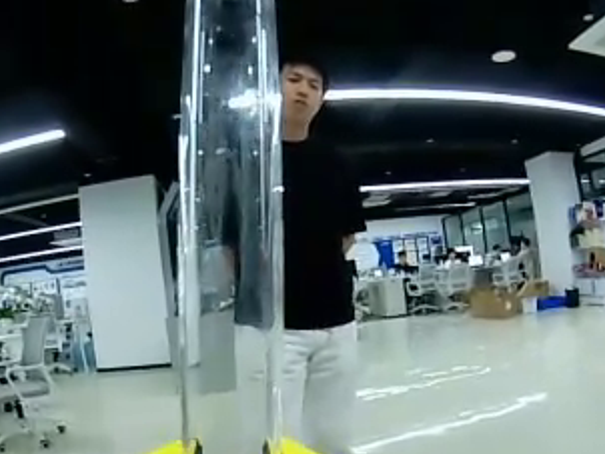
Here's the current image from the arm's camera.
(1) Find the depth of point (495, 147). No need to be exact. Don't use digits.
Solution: Five hundred sixty-three centimetres.
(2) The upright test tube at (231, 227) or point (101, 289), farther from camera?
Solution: Point (101, 289).
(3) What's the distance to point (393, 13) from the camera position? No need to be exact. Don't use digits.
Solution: Three hundred seven centimetres.
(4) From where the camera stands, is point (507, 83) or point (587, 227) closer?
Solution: Point (507, 83).
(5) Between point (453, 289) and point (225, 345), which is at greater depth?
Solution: Point (453, 289).
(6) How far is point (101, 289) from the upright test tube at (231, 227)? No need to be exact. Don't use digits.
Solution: Five hundred sixteen centimetres.
